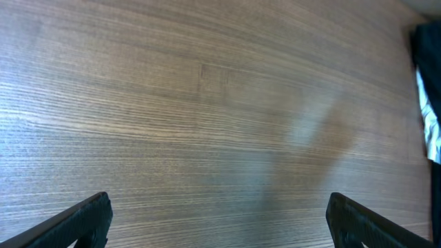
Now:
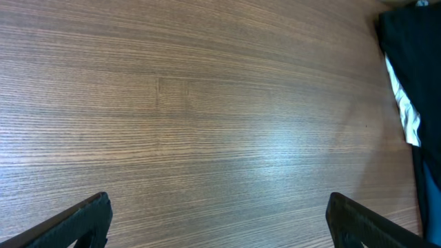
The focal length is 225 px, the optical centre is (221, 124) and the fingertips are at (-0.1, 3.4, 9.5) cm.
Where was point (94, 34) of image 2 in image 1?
[148, 15]
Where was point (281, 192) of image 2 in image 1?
[302, 189]
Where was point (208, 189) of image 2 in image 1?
[236, 176]
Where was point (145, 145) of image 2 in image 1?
[183, 127]
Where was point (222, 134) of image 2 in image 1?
[254, 126]
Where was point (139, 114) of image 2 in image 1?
[181, 96]
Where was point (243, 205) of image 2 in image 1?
[266, 196]
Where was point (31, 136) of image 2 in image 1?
[85, 104]
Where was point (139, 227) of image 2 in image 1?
[172, 203]
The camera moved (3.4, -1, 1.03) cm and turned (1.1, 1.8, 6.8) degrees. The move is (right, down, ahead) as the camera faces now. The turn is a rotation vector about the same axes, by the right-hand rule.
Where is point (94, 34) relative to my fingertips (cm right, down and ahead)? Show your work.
Match in image 1: (148, 15)
Lens distortion: small
Without the rotation = (148, 15) rotated by (-1.1, -1.8, -6.8) degrees = (129, 29)
Parallax in x = 129 - 94 = 35 px
Pixels from centre = 129 - 221 = -92 px
Depth = (focal length × move right - pixels from centre × move ahead) / parallax = (225 × 3.4 - (-92) × 1.03) / 35 = (765 - (-94.76)) / 35 = 859.76 / 35 = 24.6 cm
Right of the camera ≈ -14.0 cm
Down from the camera ≈ -10.0 cm
Offset = (right, down, depth) - fingertips = (-14.0, -10.0, 24.6) - (-0.1, 3.4, 9.5) = (-13.9, -13.4, 15.1) cm
If I closed now, would that point be between the fingertips? no
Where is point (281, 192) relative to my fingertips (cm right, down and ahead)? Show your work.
Match in image 1: (302, 189)
Lens distortion: small
Without the rotation = (302, 189) rotated by (-1.1, -1.8, -6.8) degrees = (302, 183)
Parallax in x = 302 - 281 = 21 px
Pixels from centre = 302 - 221 = 81 px
Depth = (focal length × move right - pixels from centre × move ahead) / parallax = (225 × 3.4 - 81 × 1.03) / 21 = (765 - 83.43) / 21 = 681.57 / 21 = 32.5 cm
Right of the camera ≈ 8.8 cm
Down from the camera ≈ 9.9 cm
Offset = (right, down, depth) - fingertips = (8.8, 9.9, 32.5) - (-0.1, 3.4, 9.5) = (8.9, 6.5, 23.0) cm
If I closed now, would that point be between the fingertips? no
